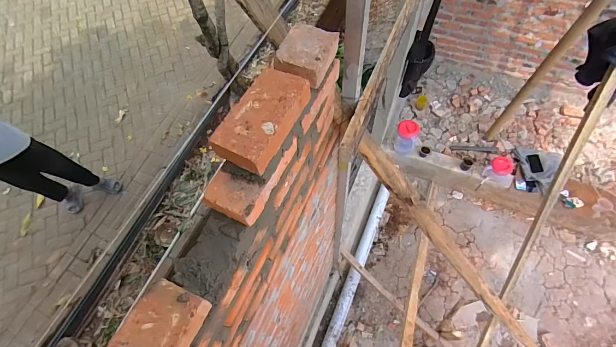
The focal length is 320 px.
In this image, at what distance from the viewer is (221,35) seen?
2.295 m

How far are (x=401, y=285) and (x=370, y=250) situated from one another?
321mm

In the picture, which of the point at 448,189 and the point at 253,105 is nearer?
the point at 253,105

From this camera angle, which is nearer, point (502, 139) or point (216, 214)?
point (216, 214)

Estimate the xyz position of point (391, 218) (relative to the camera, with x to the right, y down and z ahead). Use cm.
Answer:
(65.2, 35.1, 247.9)

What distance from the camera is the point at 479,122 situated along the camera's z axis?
8.432 ft

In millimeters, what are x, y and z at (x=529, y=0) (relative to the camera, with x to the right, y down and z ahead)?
(1492, -1162, 2142)

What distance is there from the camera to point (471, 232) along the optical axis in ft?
7.711

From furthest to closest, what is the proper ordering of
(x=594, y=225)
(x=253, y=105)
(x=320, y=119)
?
(x=594, y=225), (x=320, y=119), (x=253, y=105)

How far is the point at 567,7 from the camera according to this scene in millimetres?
2103

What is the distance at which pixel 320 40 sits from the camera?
52.0cm

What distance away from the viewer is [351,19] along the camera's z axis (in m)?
0.556

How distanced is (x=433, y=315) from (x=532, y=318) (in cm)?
61.7

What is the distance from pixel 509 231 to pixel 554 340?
72.3cm

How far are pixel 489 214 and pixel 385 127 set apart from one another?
1.048 m

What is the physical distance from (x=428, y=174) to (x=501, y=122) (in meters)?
0.687

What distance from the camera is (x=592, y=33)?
140.1 centimetres

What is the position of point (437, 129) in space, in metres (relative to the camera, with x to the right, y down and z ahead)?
(1.046, -0.356, 2.581)

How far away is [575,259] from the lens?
2.242m

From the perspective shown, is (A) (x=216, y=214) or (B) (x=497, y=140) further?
(B) (x=497, y=140)

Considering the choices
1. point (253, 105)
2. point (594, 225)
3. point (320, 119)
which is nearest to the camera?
point (253, 105)

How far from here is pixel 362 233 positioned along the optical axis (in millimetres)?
2380

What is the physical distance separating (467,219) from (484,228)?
0.446 ft
